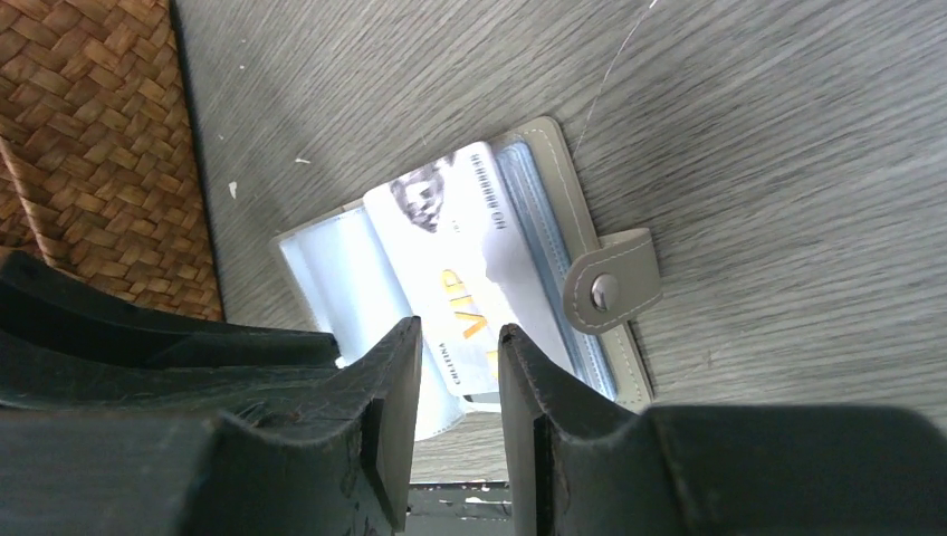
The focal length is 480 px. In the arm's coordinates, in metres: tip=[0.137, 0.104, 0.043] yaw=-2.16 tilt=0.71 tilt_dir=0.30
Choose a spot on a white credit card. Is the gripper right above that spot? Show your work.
White credit card: at (445, 223)
Where the gripper would land: (494, 302)
Offset right in the image ≈ -0.019 m
Offset up in the image ≈ 0.025 m
Image right, in the arm's axes = (cos(yaw), sin(yaw)) = (cos(-2.16), sin(-2.16)) = (-0.556, -0.831)
Image up, in the arm's axes = (-sin(yaw), cos(yaw)) = (0.831, -0.556)
Move = offset right × image right + offset up × image up = -0.019 × (-0.556, -0.831) + 0.025 × (0.831, -0.556) = (0.031, 0.002) m
Target = tip + move = (0.137, 0.104) + (0.031, 0.002) = (0.168, 0.106) m
Distance to move = √(0.031² + 0.002²) = 0.031 m
Lined up (within 0.02 m)? 0.031 ≥ 0.02, so no
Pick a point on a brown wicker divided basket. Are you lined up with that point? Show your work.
Brown wicker divided basket: at (99, 189)
Where the gripper would land: (494, 302)
Offset right in the image ≈ -0.195 m
Offset up in the image ≈ 0.018 m
Image right, in the arm's axes = (cos(yaw), sin(yaw)) = (cos(-2.16), sin(-2.16)) = (-0.556, -0.831)
Image up, in the arm's axes = (-sin(yaw), cos(yaw)) = (0.831, -0.556)
Move = offset right × image right + offset up × image up = -0.195 × (-0.556, -0.831) + 0.018 × (0.831, -0.556) = (0.123, 0.152) m
Target = tip + move = (0.137, 0.104) + (0.123, 0.152) = (0.260, 0.256) m
Distance to move = √(0.123² + 0.152²) = 0.196 m
Lined up (within 0.02 m)? 0.196 ≥ 0.02, so no
